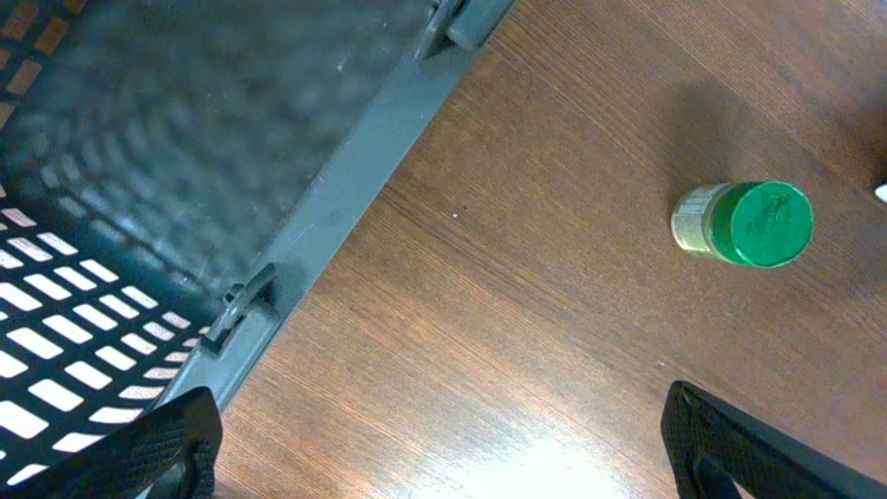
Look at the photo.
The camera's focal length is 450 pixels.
Question: My fingers vs the green-lidded jar near (740, 222): how far apart, left to right (mm)?
Answer: 224 mm right

Question: How far is the green-lidded jar near (740, 222) beyond where the jaws currently end, along the gripper axis (mm)?
Answer: 242 mm

